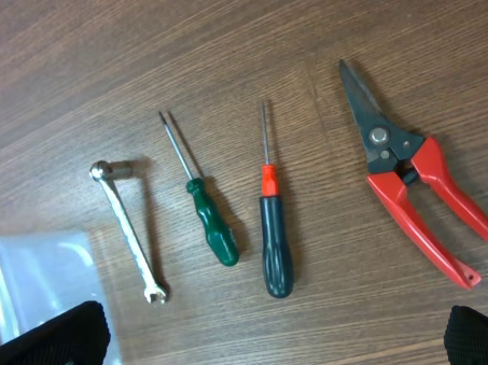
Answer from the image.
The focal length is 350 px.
Lateral offset direction of the pliers at x=404, y=156 relative to the TCP: left or right?
A) left B) right
B) right
Distance from the jaw tips to the pliers at x=404, y=156 along the approach axis?
A) 60 centimeters B) 38 centimeters C) 24 centimeters D) 15 centimeters
D) 15 centimeters
